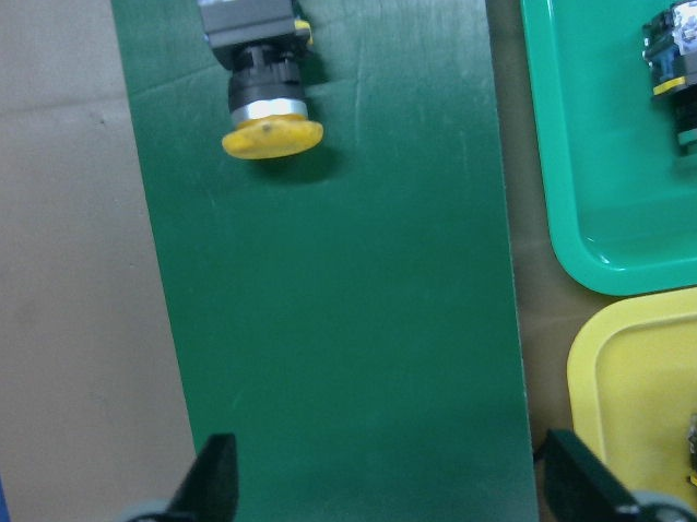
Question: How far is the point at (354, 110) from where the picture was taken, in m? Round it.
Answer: 0.20 meters.

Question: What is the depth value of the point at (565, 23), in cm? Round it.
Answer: 26 centimeters.

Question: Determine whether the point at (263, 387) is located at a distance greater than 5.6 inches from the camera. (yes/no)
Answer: Yes.

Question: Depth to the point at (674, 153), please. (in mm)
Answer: 268 millimeters.

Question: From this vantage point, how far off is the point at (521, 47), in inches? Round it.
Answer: 10 inches.

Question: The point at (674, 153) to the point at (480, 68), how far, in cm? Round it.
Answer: 14 centimeters.

